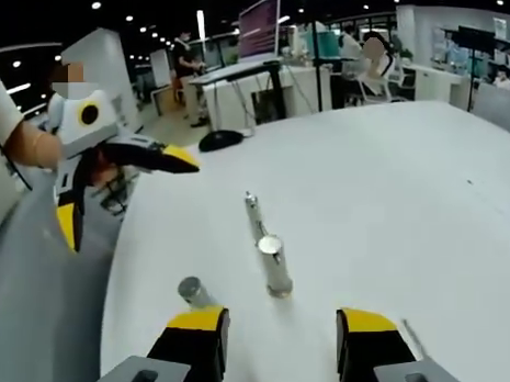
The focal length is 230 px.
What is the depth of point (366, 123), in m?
0.549
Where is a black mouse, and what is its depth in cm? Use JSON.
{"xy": [215, 141], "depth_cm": 51.3}
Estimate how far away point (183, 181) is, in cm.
41.9
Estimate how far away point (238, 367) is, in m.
0.157
